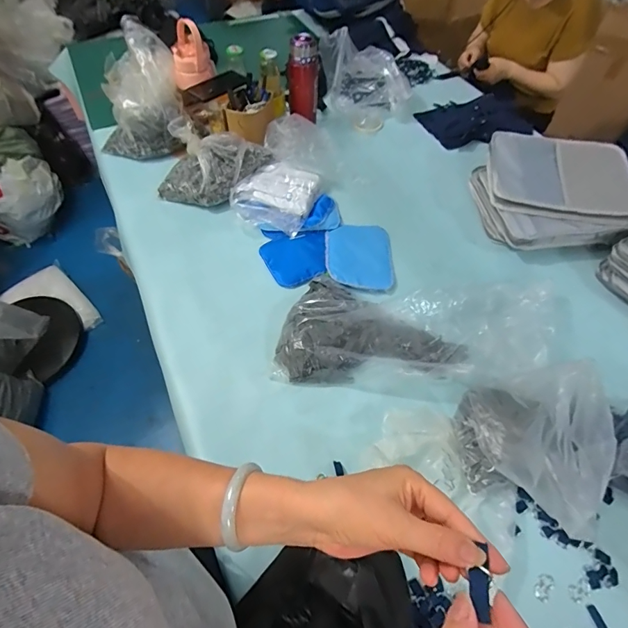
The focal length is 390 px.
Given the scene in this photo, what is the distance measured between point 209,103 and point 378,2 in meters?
0.769

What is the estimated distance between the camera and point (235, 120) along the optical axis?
99.5 centimetres

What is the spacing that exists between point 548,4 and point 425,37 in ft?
1.812

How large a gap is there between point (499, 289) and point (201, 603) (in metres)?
0.701

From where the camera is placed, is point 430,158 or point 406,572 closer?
point 406,572

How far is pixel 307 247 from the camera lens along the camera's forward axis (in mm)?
866

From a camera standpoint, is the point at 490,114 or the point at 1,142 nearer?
the point at 490,114

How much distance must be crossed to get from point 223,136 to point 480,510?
941mm

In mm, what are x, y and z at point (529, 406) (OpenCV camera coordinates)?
(297, 127, 536)

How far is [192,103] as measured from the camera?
1076 millimetres

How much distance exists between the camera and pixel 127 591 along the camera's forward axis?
22.1 centimetres

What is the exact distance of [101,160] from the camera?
1045 mm

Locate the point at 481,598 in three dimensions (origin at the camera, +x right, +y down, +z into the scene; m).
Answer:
(0.109, 0.186, 0.254)

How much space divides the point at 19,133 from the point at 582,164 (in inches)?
76.09

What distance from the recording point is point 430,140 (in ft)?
3.592

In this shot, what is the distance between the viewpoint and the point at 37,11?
143.9cm

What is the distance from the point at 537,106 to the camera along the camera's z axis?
1.405 meters

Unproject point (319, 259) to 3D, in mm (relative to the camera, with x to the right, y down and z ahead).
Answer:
(13, -118, 842)

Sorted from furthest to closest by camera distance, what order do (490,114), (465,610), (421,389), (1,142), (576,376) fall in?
(1,142) → (490,114) → (421,389) → (576,376) → (465,610)

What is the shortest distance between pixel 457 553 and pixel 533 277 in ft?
2.466

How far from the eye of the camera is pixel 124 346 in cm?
150.4

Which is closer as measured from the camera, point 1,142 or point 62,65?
point 62,65

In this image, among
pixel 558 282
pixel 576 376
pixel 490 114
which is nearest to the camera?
pixel 576 376
